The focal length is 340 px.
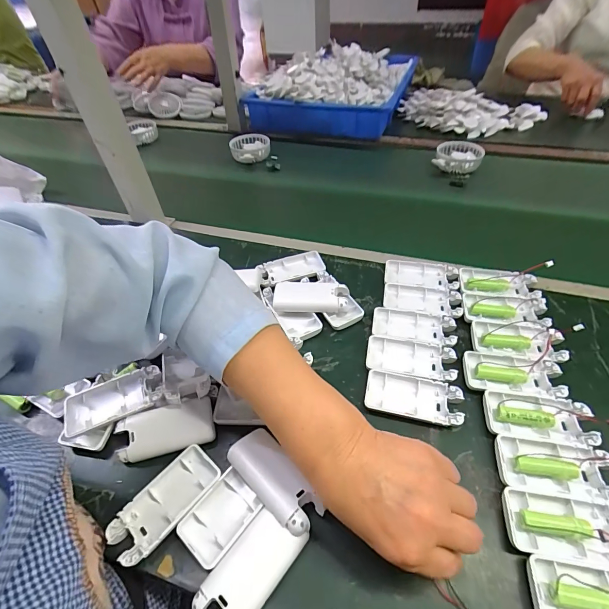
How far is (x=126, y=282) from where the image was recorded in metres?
0.249

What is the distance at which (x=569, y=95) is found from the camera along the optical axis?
0.832 m

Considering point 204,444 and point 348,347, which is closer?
point 204,444

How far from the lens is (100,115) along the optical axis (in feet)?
1.518

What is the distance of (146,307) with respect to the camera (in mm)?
263

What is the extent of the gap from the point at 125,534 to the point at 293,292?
295 millimetres

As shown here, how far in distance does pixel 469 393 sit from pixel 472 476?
84 mm

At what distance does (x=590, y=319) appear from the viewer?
0.418m

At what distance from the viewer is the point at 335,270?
1.625 ft

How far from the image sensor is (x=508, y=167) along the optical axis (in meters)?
0.733

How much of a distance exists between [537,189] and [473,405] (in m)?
0.582

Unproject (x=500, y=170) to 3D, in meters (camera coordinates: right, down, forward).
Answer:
(0.418, -0.286, 0.735)

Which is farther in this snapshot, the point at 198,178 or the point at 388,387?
the point at 198,178

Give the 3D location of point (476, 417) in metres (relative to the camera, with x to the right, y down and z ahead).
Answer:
(0.175, 0.115, 0.350)

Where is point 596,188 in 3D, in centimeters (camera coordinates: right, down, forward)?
(58.3, -23.2, 68.9)

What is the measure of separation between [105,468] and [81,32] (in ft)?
1.578

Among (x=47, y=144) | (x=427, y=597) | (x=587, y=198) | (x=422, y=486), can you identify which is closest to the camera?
(x=422, y=486)

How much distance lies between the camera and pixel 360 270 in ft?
1.622

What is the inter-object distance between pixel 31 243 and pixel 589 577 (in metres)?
0.452

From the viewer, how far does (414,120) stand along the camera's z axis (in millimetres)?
875

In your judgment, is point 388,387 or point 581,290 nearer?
point 388,387

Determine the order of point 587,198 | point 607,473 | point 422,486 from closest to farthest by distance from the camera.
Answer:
point 422,486 < point 607,473 < point 587,198

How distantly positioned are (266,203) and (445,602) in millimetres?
635
